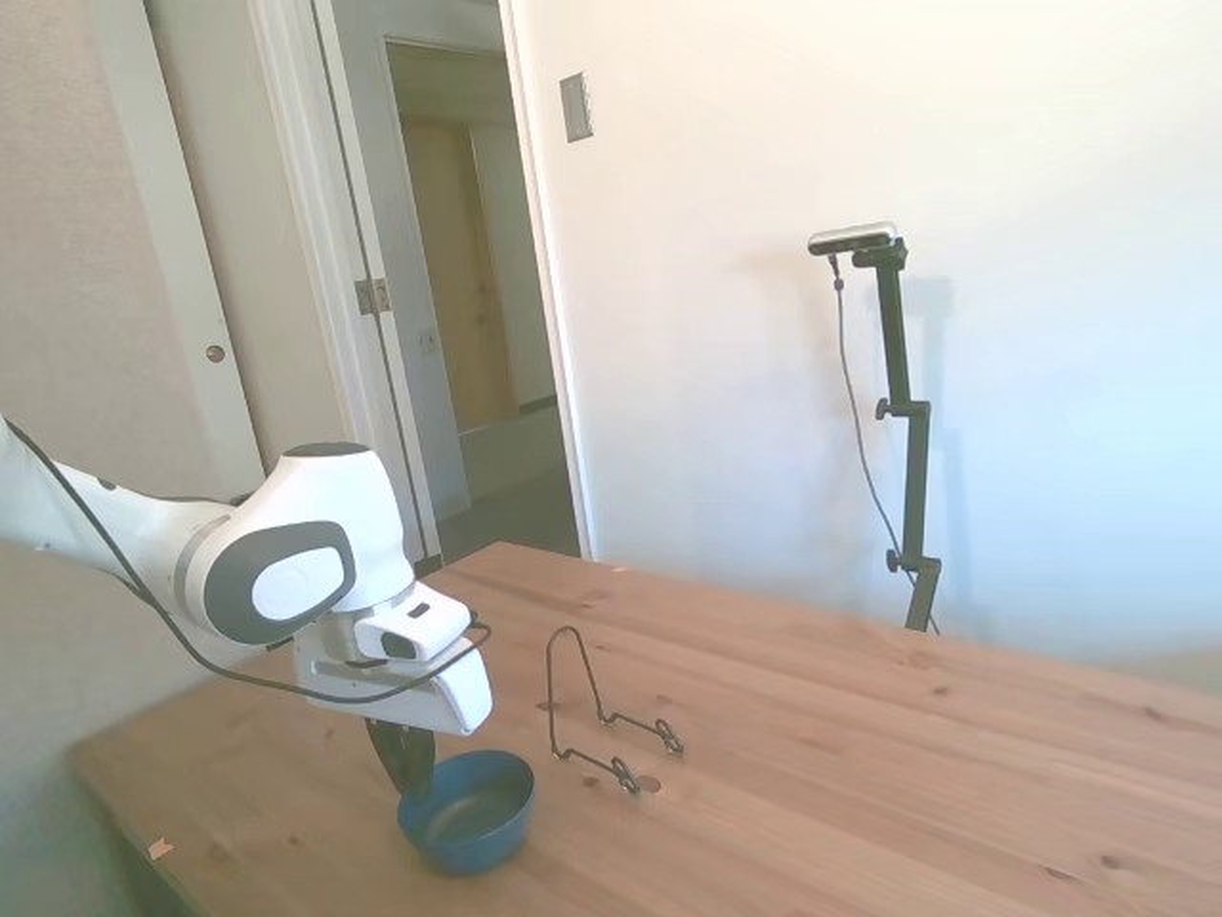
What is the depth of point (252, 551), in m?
0.529
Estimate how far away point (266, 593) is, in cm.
53.2
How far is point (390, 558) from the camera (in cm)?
62.8
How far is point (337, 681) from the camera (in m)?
0.685
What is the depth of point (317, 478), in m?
0.582
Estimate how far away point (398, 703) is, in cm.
65.7
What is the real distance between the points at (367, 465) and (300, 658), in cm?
21.7
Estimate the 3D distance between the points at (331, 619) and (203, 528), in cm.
12.4
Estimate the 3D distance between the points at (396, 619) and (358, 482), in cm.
11.8
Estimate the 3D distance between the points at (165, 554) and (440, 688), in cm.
23.4
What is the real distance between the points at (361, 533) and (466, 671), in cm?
14.4
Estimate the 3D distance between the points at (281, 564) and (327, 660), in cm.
18.4
